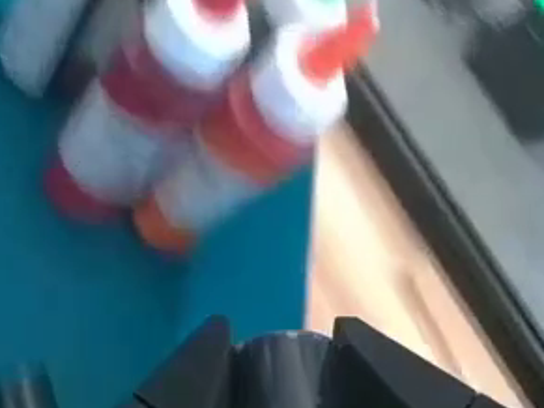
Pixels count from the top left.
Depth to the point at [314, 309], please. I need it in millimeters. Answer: That's 277mm.
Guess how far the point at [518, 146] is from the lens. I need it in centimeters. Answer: It's about 260.9cm away.
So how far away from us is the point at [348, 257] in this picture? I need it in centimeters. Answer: I'd say 30.8cm.
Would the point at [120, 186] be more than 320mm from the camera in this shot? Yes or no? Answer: no
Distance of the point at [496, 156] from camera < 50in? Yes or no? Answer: no
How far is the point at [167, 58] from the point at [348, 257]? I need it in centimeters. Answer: 16.9cm or so.
